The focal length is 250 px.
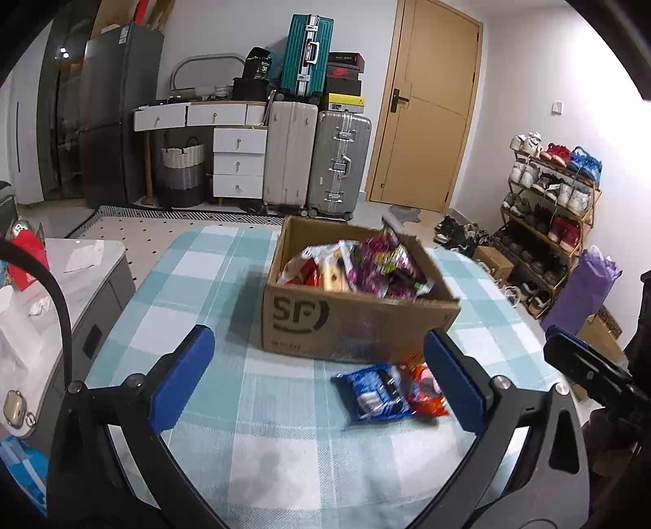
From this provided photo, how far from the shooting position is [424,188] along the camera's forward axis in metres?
2.385

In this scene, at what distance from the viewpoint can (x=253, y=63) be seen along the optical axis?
1230mm

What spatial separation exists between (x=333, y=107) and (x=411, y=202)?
4.436 ft

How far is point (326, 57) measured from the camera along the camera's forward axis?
1.278 metres

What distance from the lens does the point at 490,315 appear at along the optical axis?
38.5 cm

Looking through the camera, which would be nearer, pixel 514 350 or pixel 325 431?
pixel 325 431

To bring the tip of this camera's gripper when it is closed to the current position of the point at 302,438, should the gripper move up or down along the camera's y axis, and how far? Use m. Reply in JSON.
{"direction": "down", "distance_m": 0.138}

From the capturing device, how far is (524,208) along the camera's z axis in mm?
1292

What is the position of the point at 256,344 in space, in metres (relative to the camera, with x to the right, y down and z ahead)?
(-0.075, 0.106, 0.283)

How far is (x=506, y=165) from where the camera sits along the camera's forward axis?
168.4 cm

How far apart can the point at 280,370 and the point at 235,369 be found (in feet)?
0.163

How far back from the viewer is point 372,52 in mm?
1609

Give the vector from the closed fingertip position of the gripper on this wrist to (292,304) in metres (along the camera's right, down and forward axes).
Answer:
(-0.024, 0.010, 0.100)

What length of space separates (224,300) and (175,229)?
1301mm

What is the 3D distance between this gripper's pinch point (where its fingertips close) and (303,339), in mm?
134

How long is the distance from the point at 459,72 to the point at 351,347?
281.8 cm

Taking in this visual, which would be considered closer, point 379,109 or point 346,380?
point 346,380

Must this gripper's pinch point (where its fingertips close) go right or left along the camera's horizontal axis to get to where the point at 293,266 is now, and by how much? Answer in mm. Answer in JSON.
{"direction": "left", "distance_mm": 30}

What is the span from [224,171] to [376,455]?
172.2 cm

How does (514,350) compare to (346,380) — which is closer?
(346,380)

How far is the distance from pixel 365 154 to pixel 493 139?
1471 millimetres

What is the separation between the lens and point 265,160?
155.6 cm

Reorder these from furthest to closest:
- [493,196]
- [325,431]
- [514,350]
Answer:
1. [493,196]
2. [514,350]
3. [325,431]

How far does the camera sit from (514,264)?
4.401 feet

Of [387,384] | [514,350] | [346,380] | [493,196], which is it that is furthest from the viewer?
[493,196]

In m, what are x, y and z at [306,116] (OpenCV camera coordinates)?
(-0.076, -0.888, 1.415)

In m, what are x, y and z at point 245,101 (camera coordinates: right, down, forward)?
(-0.473, -0.989, 1.340)
